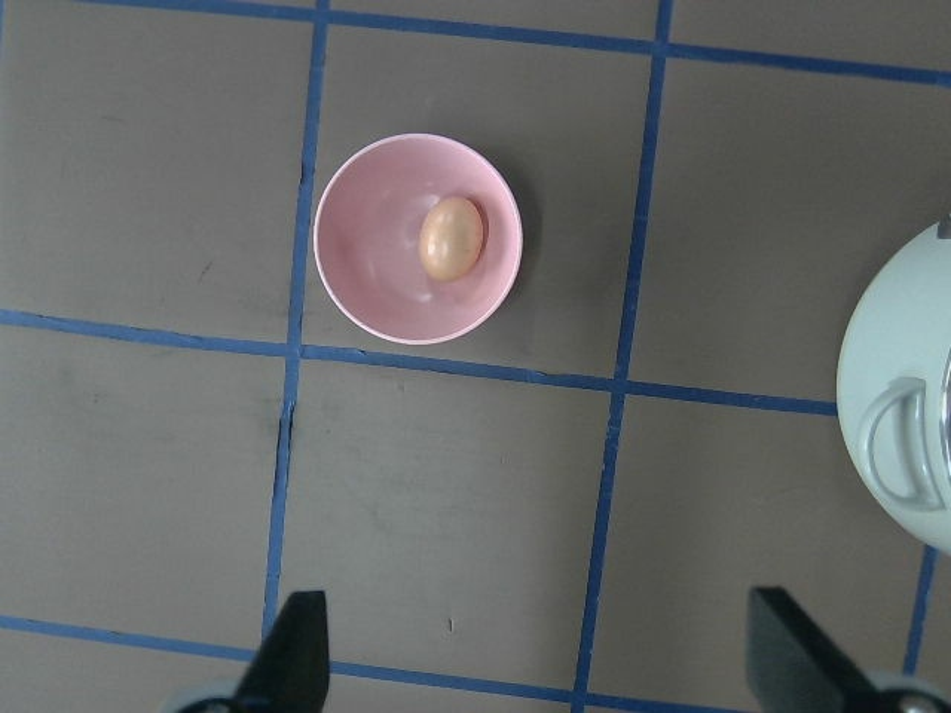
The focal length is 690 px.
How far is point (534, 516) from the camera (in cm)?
50.7
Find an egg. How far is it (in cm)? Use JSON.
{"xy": [450, 236], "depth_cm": 45.4}
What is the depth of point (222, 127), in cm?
49.2
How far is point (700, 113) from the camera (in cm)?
47.8
